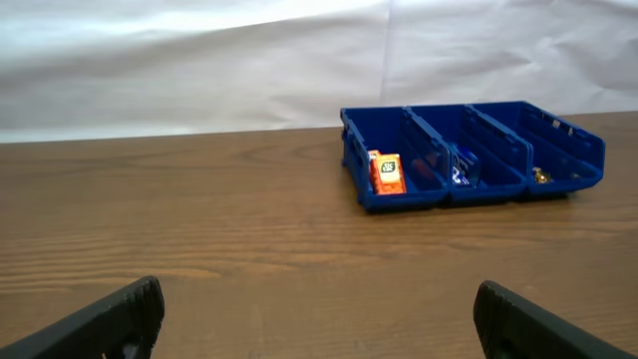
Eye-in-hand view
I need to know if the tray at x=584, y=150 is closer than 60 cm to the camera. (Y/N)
Y.
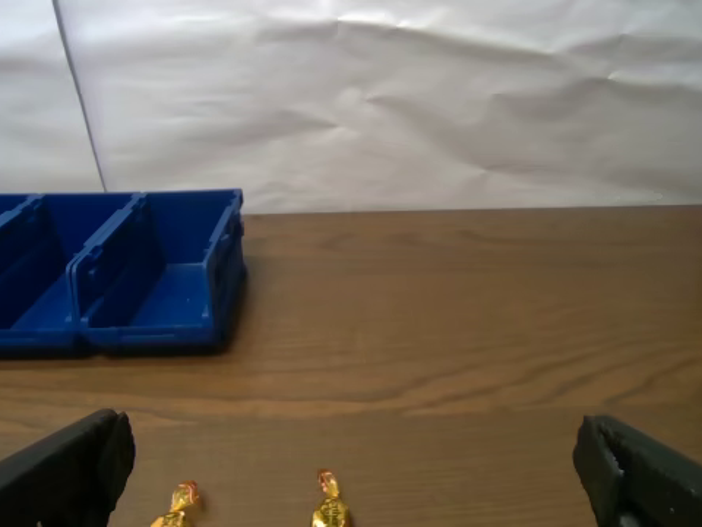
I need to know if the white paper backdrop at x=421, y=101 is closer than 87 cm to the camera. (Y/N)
Y.
